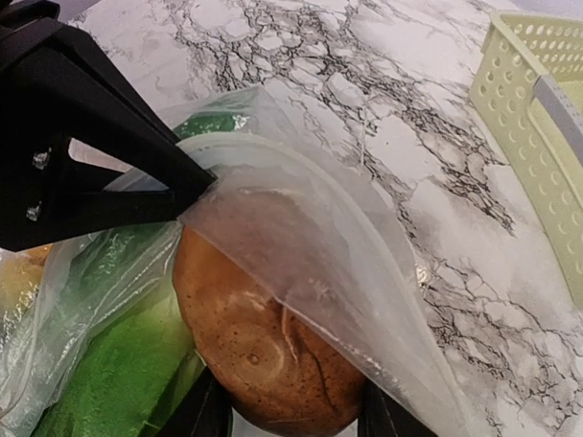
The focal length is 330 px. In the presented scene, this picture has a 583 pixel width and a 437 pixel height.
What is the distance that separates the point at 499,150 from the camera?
218mm

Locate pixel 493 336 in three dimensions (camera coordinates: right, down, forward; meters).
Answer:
(0.123, 0.072, 0.168)

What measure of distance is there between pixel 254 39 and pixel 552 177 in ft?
0.885

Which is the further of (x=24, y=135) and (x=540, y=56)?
(x=540, y=56)

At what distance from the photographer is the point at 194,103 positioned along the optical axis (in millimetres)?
244

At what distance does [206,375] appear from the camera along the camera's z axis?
0.083m

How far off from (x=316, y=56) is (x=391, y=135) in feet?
0.333

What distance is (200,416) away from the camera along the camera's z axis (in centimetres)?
6.8

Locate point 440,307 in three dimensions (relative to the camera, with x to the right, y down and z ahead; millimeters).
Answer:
(88, 52, 178)

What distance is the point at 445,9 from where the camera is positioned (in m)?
0.296

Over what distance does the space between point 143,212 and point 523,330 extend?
22.0cm

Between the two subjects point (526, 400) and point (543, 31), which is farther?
point (543, 31)

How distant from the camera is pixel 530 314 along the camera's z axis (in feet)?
0.559

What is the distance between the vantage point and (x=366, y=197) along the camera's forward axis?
0.675 feet

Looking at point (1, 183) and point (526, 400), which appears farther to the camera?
point (526, 400)

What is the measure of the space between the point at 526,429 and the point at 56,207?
27.0 cm

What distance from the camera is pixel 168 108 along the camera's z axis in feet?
0.801

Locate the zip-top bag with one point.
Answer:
[365, 272]
